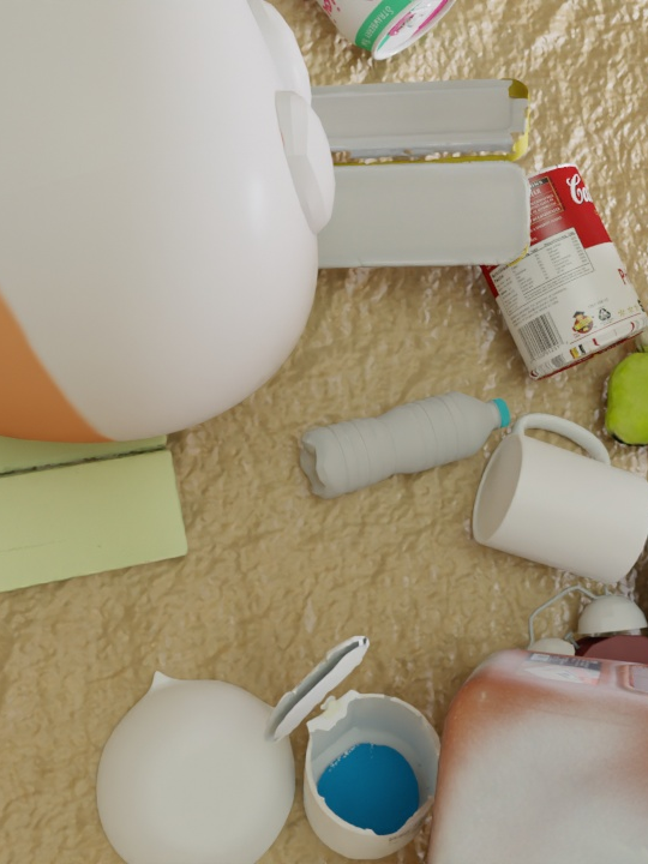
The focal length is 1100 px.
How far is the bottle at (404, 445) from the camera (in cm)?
69.6
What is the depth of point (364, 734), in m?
0.55
